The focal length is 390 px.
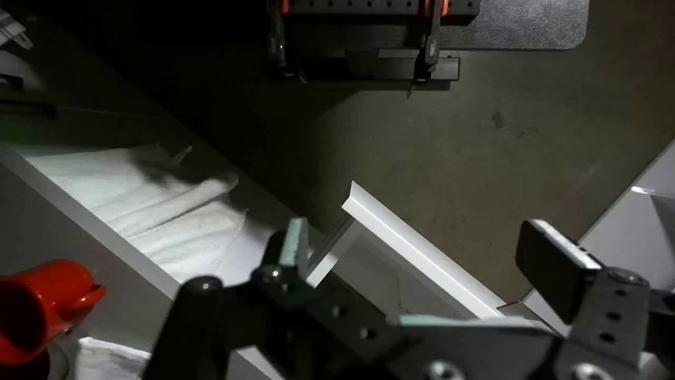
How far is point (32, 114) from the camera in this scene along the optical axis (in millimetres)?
679

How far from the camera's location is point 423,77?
0.56 meters

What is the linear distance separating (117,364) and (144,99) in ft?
3.35

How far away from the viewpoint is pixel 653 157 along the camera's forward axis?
125.6 cm

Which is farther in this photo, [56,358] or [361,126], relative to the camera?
[361,126]

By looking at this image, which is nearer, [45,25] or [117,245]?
[117,245]

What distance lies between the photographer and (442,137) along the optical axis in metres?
1.32

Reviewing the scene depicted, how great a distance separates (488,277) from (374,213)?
1068 mm

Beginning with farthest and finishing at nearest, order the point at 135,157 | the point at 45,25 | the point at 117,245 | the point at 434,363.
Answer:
the point at 45,25, the point at 135,157, the point at 117,245, the point at 434,363

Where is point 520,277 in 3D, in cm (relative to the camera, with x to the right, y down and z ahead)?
(64.4, 30.9, 136.2)

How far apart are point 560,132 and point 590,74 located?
200 mm

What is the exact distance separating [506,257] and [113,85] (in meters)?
1.40

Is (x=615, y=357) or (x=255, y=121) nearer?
(x=615, y=357)

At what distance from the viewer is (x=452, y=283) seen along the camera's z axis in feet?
1.52

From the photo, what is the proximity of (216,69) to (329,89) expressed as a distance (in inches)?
15.72

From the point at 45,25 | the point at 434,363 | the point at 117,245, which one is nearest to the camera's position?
the point at 434,363

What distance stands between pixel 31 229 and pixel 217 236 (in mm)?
281

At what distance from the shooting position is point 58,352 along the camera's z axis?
477 mm

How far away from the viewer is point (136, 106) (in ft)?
3.80

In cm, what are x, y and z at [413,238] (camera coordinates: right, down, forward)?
(10.0, 6.3, 50.9)

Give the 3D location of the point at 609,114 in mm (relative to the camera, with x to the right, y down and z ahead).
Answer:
(879, -245, 1251)

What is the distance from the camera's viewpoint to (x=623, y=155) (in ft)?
4.15

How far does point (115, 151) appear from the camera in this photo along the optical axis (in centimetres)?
75.4
